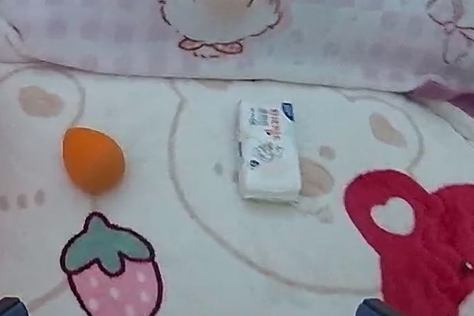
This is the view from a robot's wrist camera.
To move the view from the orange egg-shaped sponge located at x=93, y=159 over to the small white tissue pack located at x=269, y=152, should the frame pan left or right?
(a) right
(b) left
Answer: (a)
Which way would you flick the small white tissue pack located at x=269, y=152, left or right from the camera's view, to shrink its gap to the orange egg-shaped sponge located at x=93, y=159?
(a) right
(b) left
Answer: (b)
